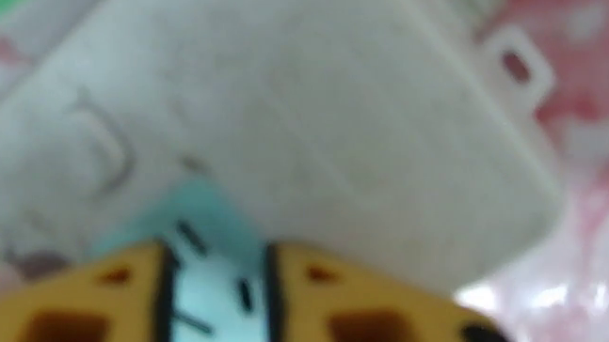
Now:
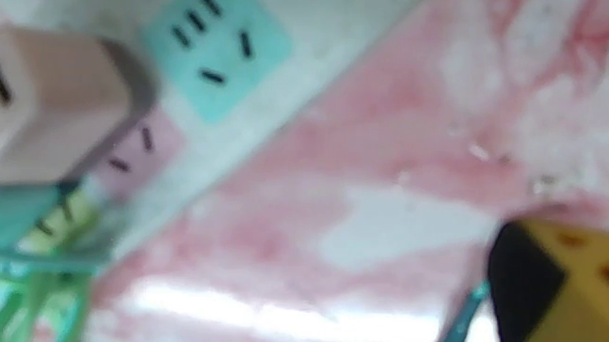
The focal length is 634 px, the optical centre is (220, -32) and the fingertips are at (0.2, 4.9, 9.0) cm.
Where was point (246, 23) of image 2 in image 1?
[246, 270]
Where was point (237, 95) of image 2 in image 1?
out of view
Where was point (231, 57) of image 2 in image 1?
[222, 308]
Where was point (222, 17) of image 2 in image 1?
[209, 256]
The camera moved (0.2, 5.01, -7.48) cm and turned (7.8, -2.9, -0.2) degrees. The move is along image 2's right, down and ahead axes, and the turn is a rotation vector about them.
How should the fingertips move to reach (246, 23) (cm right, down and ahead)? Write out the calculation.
Same point in image 1: (246, 270)
Lens distortion: small
Corrected for the turn = (246, 270) rotated by (-7.8, 2.9, 0.2) degrees = (280, 385)
Parallax in y = 385 - 23 = 362 px
Pixels from centre = 385 - (-32) = 417 px
Depth = (focal length * move down - pixels from centre * move ahead) / parallax = (634 * 5.01 - 417 * (-7.48)) / 362 = (3176.34 - (-3119.16)) / 362 = 6295.5 / 362 = 17.4 cm
Right of the camera = (x - centre x) * depth / focal length = (246 - 220) * 17.4 / 634 = 0.7 cm
Down from the camera = (y - centre y) * depth / focal length = (23 - (-32)) * 17.4 / 634 = 1.5 cm
From the fingertips = (right, down, depth) - fingertips = (0.7, 1.5, 17.4) - (0.2, 4.9, 9.0) = (0.5, -3.4, 8.4) cm
Between the fingers? no
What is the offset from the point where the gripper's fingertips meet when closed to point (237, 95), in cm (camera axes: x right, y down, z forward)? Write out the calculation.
Same point in image 1: out of view, so can't triangulate
Depth by eye ≈ 16.6 cm
Right of the camera = (x - centre x) * depth / focal length = (237 - 220) * 16.6 / 634 = 0.4 cm
Down from the camera = (y - centre y) * depth / focal length = (95 - (-32)) * 16.6 / 634 = 3.3 cm
From the fingertips = (right, down, depth) - fingertips = (0.4, 3.3, 16.6) - (0.2, 4.9, 9.0) = (0.2, -1.6, 7.6) cm
Between the fingers? no
